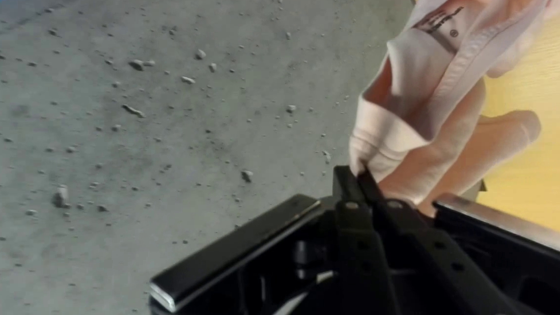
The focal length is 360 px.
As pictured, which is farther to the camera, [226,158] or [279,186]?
[279,186]

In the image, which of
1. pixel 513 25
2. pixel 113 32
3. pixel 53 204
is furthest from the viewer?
pixel 113 32

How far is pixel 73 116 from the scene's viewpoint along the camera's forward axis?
0.282 m

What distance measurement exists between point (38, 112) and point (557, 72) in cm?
75.1

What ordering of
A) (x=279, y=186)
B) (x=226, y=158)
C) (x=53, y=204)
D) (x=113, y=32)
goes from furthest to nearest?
(x=279, y=186) → (x=226, y=158) → (x=113, y=32) → (x=53, y=204)

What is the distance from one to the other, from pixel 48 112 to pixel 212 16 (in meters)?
0.181

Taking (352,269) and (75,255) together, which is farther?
(75,255)

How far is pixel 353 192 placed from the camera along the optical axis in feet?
0.459

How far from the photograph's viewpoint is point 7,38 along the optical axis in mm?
259

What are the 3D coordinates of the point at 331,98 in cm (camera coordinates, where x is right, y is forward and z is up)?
(7.1, 49.4, 8.1)

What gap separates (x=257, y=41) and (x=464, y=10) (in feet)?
0.914

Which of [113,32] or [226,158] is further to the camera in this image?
[226,158]

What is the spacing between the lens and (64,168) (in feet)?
0.907

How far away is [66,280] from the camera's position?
27.2 cm

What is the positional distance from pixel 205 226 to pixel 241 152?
0.086 meters

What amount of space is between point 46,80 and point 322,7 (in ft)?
1.153

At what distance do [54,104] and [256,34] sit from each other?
22.1 cm

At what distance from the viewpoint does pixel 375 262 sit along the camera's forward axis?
0.296 ft

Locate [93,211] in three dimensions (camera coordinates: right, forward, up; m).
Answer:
(-0.146, 0.287, -0.042)

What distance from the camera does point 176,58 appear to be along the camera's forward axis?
13.50 inches

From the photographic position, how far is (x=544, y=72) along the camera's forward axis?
2.042 feet

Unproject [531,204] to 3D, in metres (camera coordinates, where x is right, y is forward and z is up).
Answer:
(0.595, 0.833, -0.112)

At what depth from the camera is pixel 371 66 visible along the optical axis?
562 millimetres
